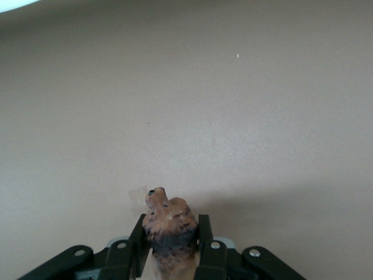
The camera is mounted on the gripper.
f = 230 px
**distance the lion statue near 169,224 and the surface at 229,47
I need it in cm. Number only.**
21.3

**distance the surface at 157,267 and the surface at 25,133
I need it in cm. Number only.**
24.8

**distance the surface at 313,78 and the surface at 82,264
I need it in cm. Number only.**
25.9

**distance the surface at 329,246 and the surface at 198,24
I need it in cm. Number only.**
27.4

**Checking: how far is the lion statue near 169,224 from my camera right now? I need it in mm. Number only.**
120

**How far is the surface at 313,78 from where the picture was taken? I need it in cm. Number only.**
24.0

